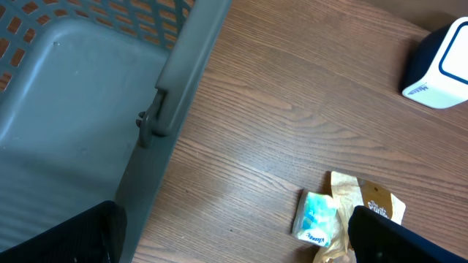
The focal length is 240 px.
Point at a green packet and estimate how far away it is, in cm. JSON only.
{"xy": [314, 221], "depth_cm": 34.9}
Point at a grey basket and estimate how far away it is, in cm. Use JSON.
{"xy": [91, 50], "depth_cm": 37.8}
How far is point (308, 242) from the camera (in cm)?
37.8
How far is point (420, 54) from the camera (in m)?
0.42
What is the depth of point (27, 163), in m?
0.34
